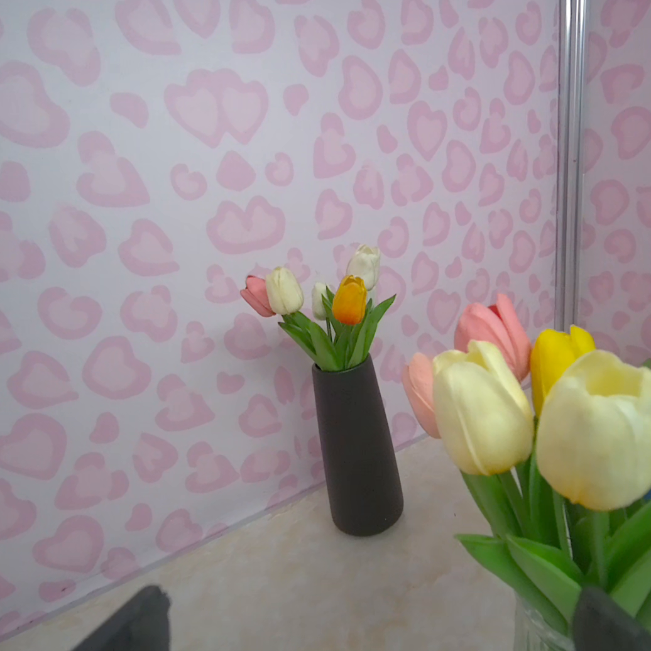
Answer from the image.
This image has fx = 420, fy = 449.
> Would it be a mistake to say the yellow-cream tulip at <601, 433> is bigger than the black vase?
yes
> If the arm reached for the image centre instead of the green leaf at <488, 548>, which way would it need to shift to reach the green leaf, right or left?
right
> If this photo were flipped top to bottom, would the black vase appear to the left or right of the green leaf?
left
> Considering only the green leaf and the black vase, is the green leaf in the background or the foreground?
the foreground
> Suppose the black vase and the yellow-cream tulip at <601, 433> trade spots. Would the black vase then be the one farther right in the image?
yes
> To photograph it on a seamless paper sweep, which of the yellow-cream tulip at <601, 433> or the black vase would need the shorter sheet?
the yellow-cream tulip
